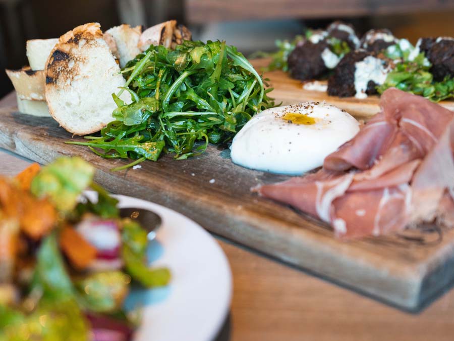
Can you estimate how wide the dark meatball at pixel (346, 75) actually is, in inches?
Approx. 1.8in.

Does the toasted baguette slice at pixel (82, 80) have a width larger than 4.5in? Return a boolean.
False

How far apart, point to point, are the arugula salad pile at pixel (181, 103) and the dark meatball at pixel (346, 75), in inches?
Approx. 7.2in.

